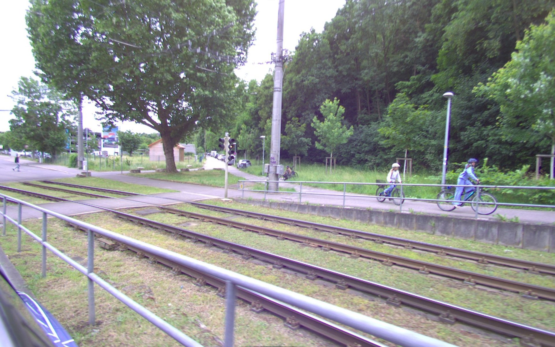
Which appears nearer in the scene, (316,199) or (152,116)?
(316,199)

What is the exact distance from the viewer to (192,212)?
11.5m

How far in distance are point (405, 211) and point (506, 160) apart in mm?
13768

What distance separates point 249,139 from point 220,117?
99.7 ft

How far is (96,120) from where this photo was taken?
97.4 feet

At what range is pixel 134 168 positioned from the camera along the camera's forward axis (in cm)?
3797

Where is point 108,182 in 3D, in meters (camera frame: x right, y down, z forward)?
(-13.15, 0.73, 23.07)

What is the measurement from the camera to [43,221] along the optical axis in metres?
8.87

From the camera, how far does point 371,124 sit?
1278 inches

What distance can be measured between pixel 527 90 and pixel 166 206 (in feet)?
47.3

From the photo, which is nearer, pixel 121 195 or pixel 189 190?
pixel 121 195

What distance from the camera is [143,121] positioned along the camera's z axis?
2523 cm

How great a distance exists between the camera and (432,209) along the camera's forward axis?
9.14m

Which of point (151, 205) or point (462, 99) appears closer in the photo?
point (151, 205)

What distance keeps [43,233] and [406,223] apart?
1055 centimetres

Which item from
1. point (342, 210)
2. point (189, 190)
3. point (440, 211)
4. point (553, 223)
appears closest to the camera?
point (553, 223)

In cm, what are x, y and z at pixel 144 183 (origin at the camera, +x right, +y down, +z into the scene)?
(-1004, 80, 2248)

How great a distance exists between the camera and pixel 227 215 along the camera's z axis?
36.0 ft

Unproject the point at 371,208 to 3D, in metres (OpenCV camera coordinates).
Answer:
(3.31, 1.18, 9.69)

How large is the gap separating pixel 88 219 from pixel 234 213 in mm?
4983

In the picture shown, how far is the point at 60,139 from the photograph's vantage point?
158ft

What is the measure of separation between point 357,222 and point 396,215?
125 centimetres

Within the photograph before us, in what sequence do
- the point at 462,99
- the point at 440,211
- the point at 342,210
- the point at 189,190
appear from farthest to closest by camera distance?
the point at 462,99
the point at 189,190
the point at 342,210
the point at 440,211
